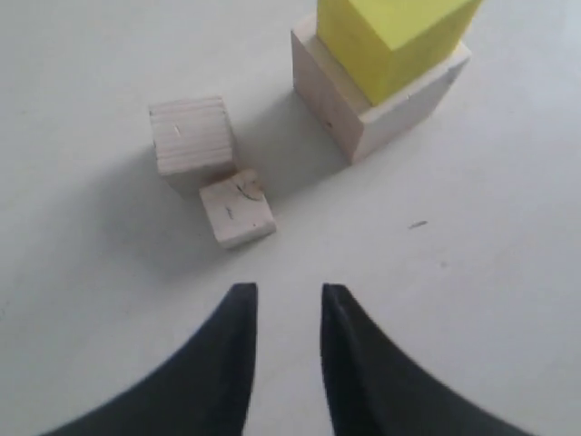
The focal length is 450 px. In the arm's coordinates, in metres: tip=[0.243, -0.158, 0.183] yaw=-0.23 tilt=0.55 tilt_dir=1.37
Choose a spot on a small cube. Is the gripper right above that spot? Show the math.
Small cube: pixel (234, 202)
Where the gripper would land: (295, 295)
Offset right in the picture ≈ -0.041 m
Offset up in the picture ≈ 0.061 m
Picture right, in the arm's axes = (cos(yaw), sin(yaw)) = (cos(-0.23), sin(-0.23)) = (0.974, -0.228)
Picture up, in the arm's axes = (-sin(yaw), cos(yaw)) = (0.228, 0.974)
Move = offset right · picture right + offset up · picture up = -0.041 · (0.974, -0.228) + 0.061 · (0.228, 0.974) = (-0.026, 0.069) m
Target = tip + move = (0.243, -0.158) + (-0.026, 0.069) = (0.217, -0.089) m
Distance to move = √((-0.026)² + 0.069²) = 0.074 m
Lined up (within 0.02 m)? 0.074 ≥ 0.02, so no
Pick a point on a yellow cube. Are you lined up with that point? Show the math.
Yellow cube: pixel (386, 41)
Where the gripper would land: (295, 295)
Offset right in the picture ≈ 0.042 m
Offset up in the picture ≈ 0.120 m
Picture right, in the arm's axes = (cos(yaw), sin(yaw)) = (cos(-0.23), sin(-0.23)) = (0.974, -0.228)
Picture up, in the arm's axes = (-sin(yaw), cos(yaw)) = (0.228, 0.974)
Move = offset right · picture right + offset up · picture up = 0.042 · (0.974, -0.228) + 0.120 · (0.228, 0.974) = (0.068, 0.107) m
Target = tip + move = (0.243, -0.158) + (0.068, 0.107) = (0.311, -0.051) m
Distance to move = √(0.068² + 0.107²) = 0.127 m
Lined up (within 0.02 m)? 0.127 ≥ 0.02, so no
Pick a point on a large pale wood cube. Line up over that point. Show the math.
Large pale wood cube: pixel (359, 126)
Where the gripper would land: (295, 295)
Offset right in the picture ≈ 0.039 m
Offset up in the picture ≈ 0.103 m
Picture right, in the arm's axes = (cos(yaw), sin(yaw)) = (cos(-0.23), sin(-0.23)) = (0.974, -0.228)
Picture up, in the arm's axes = (-sin(yaw), cos(yaw)) = (0.228, 0.974)
Move = offset right · picture right + offset up · picture up = 0.039 · (0.974, -0.228) + 0.103 · (0.228, 0.974) = (0.061, 0.091) m
Target = tip + move = (0.243, -0.158) + (0.061, 0.091) = (0.304, -0.067) m
Distance to move = √(0.061² + 0.091²) = 0.110 m
Lined up to begin with (within 0.02 m)? 0.110 ≥ 0.02, so no
